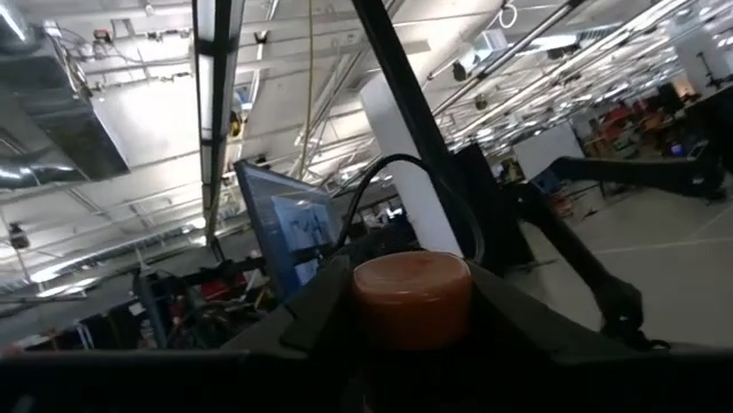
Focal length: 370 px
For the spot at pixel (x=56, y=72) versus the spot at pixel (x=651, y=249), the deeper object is the spot at pixel (x=651, y=249).
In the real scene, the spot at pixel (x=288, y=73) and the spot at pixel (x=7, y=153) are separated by 2.44 m, point to point.
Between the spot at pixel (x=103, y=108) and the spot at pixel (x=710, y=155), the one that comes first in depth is the spot at pixel (x=710, y=155).
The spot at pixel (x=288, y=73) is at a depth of 3.62 m.
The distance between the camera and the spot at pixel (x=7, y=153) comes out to 3.05 m.
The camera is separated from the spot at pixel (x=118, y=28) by 2.40 m.
